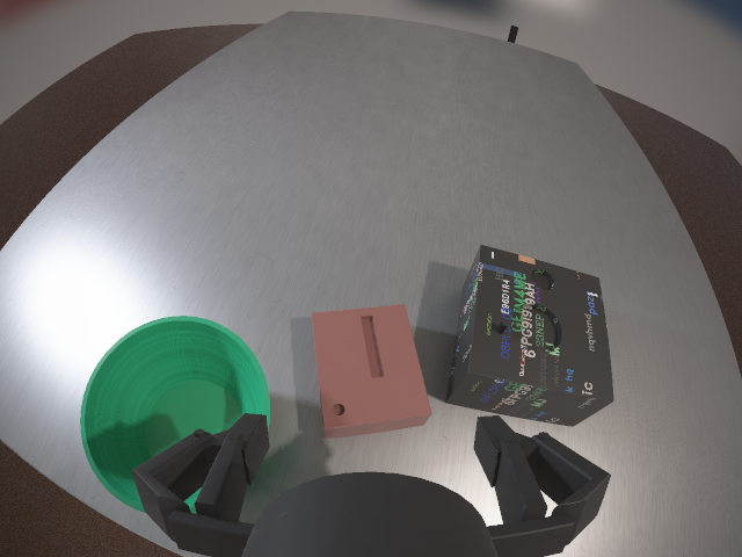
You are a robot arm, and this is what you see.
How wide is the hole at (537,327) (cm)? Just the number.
4.5
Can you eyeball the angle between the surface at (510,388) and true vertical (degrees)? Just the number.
1
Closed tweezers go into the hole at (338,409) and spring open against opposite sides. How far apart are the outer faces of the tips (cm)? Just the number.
0.9
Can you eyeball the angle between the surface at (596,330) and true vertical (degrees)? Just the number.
90
